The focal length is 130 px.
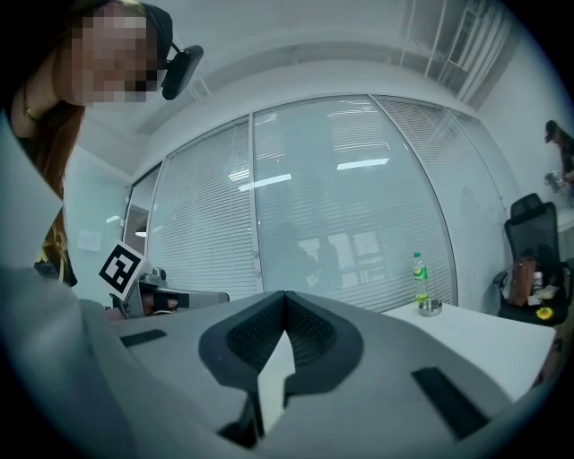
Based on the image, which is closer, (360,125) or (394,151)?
(394,151)

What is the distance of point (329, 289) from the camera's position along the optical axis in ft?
1.908

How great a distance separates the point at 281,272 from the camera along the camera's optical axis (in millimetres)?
638

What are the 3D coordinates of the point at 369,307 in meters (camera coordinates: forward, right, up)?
(0.522, 0.381, -0.372)

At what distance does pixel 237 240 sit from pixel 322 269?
18.53 inches

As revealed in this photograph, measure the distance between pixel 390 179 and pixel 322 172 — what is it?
393 millimetres

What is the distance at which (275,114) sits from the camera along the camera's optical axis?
927 mm

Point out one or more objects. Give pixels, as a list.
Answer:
- green bottle [418, 278]
- small metal dish [430, 308]

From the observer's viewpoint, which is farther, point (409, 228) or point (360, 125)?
point (360, 125)

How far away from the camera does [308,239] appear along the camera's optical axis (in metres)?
0.651

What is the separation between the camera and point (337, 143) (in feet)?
2.443

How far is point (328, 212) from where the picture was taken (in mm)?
663

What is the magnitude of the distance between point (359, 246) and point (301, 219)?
0.312 meters

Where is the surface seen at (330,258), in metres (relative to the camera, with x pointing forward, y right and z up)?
(0.612, 0.199, -0.147)

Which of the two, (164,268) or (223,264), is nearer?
(223,264)

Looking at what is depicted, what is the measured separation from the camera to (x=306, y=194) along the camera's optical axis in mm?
705

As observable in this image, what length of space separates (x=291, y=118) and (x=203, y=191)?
86.2 centimetres

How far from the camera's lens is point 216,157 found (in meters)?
0.940
